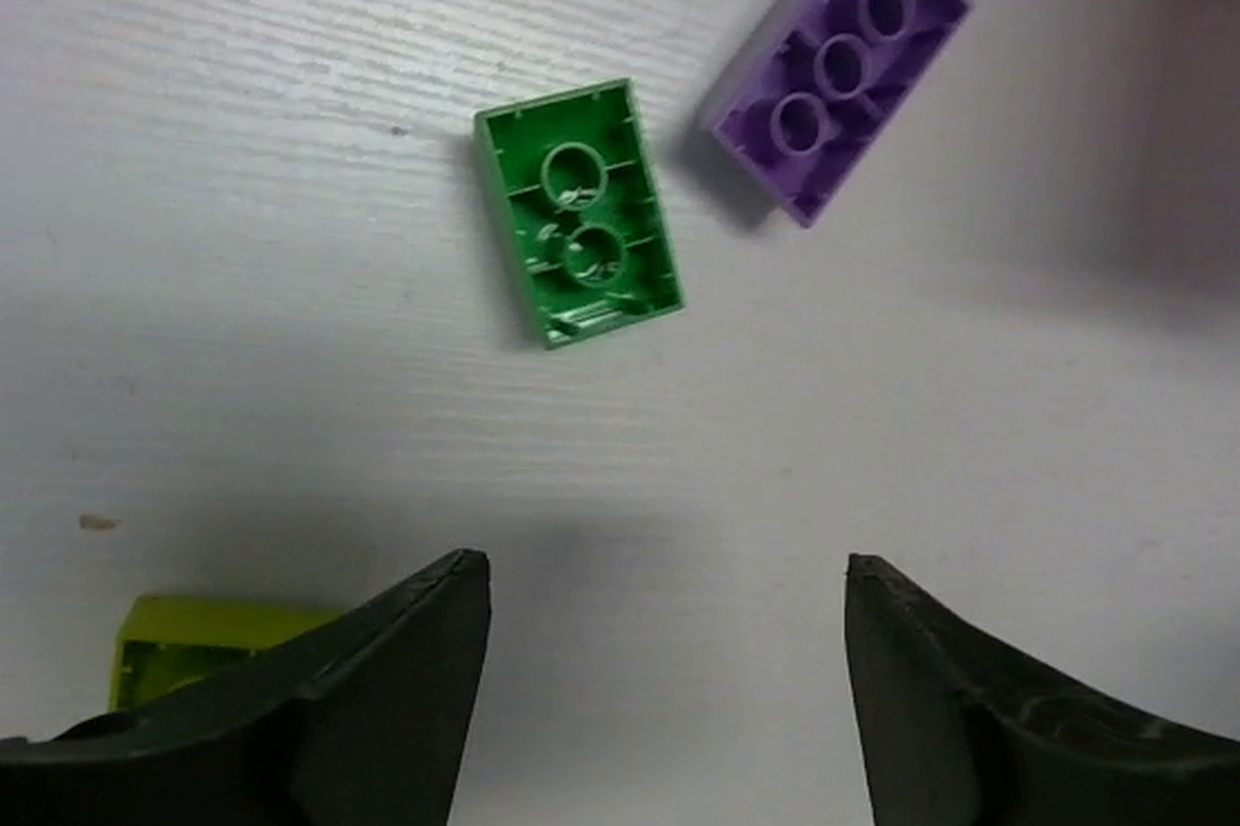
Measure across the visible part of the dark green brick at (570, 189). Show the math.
Physical span ≈ 4.9 cm
Opposite edges: (547, 96), (605, 331)
Span in pixels = √((605 − 547)² + (331 − 96)²) = 242 px
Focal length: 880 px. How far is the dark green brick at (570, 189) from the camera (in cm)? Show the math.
Distance = focal length × physical span / span in pixels = 880 × 4.9 / 242 = 17.8 cm
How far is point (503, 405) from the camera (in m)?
0.20
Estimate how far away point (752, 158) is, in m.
0.20
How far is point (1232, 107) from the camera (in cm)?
26.0
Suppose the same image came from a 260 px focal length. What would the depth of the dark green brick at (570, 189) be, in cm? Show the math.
Distance = focal length × physical span / span in pixels = 260 × 4.9 / 242 = 5.3 cm
